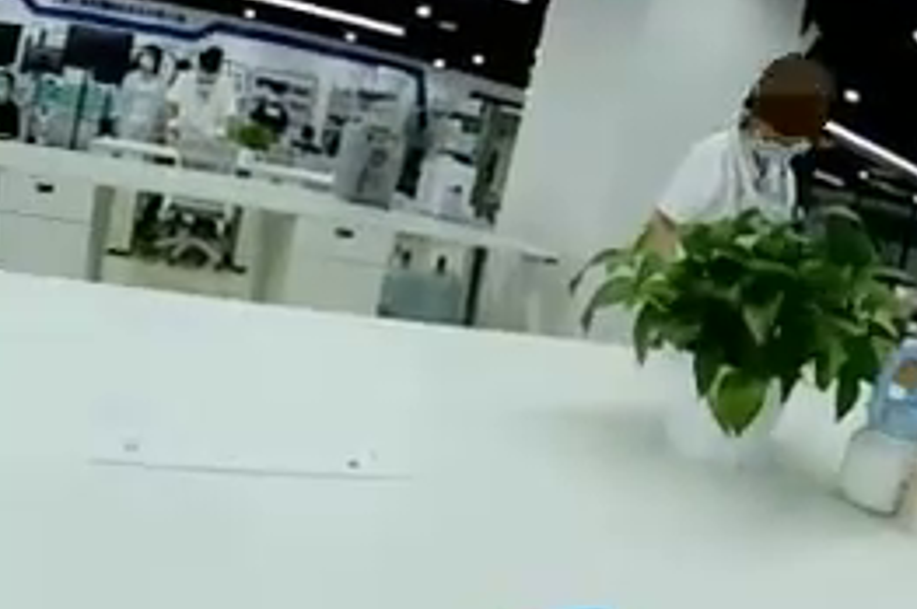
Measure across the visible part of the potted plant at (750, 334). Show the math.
Real span ≈ 22.9 cm
Opposite edges: (707, 224), (780, 410)
Span in pixels = √((780 - 707)² + (410 - 224)²) = 200 px
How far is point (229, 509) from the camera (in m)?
0.500
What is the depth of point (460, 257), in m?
4.277
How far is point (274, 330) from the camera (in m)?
0.993
